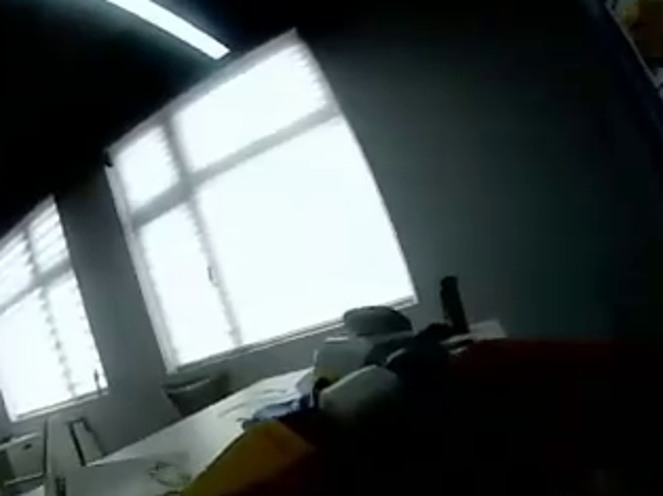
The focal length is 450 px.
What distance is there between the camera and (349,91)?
245.0 cm

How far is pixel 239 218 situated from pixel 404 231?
1.02 m

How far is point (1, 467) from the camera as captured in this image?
2.24 metres

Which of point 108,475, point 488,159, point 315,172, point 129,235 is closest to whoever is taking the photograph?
point 108,475

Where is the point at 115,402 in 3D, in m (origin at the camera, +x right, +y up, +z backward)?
(-1.616, -1.136, -2.915)

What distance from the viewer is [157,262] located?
2.94m

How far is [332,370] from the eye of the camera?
250mm

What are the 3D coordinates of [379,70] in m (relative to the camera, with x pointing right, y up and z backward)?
(0.319, 1.006, -2.390)

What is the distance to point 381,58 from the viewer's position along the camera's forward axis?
238.5 cm

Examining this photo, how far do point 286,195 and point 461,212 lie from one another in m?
1.01

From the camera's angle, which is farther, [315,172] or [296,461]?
[315,172]

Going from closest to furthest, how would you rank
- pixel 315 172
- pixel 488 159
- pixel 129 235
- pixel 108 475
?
1. pixel 108 475
2. pixel 488 159
3. pixel 315 172
4. pixel 129 235

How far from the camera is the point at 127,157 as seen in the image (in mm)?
3077

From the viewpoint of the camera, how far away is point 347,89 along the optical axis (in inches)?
96.77

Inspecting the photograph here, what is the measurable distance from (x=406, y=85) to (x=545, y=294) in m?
1.27

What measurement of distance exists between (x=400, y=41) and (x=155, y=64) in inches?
64.91

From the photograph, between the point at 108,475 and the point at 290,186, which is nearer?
the point at 108,475

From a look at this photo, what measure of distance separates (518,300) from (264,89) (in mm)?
1882

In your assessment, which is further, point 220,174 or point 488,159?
point 220,174

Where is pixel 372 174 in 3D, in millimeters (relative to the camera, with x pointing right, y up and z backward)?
(234, 402, -2401)

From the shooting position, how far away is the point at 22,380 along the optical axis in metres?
3.37

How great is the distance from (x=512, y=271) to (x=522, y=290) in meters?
0.10

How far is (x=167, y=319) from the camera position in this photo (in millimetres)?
2893
